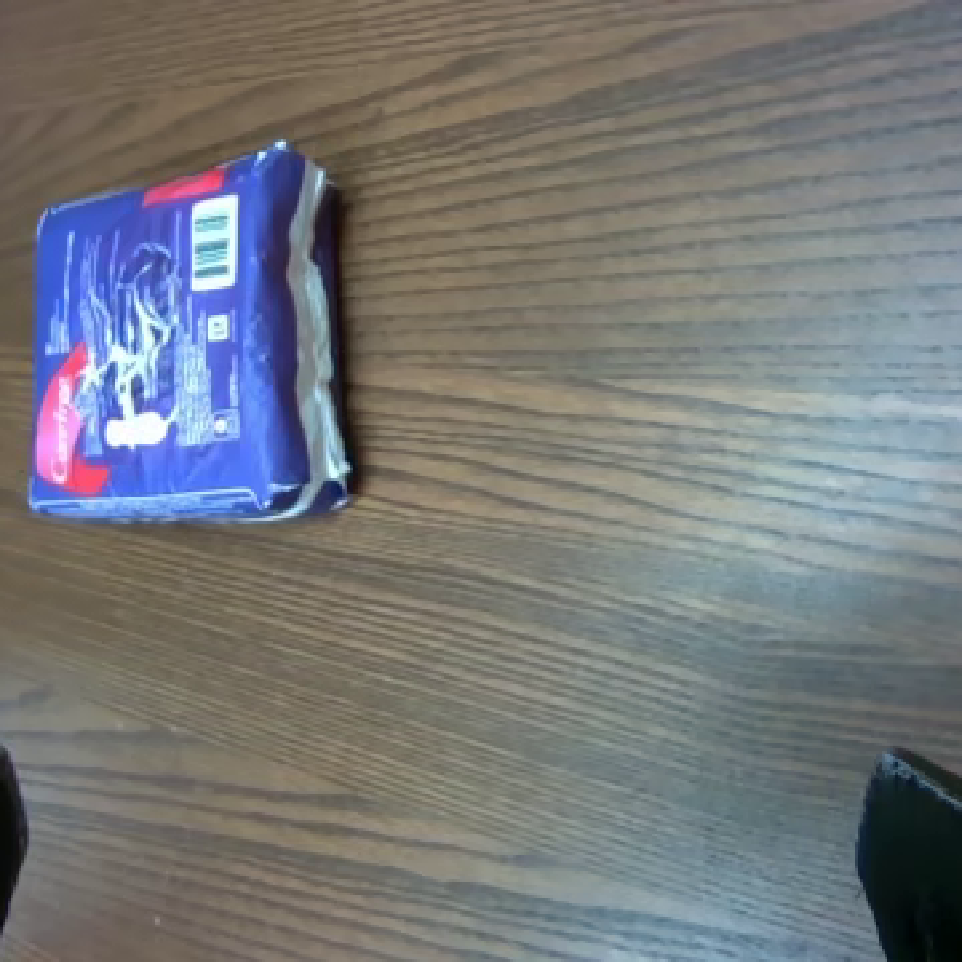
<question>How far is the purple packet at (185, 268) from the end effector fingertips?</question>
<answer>Close to 25.4 cm.</answer>
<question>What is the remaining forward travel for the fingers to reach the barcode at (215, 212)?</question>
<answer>24.3 cm ahead.</answer>
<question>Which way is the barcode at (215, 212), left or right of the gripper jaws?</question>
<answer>Left.</answer>
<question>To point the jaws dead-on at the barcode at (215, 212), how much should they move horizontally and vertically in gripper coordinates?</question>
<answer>Move 7.9 cm to the left and 3.0 cm up.</answer>
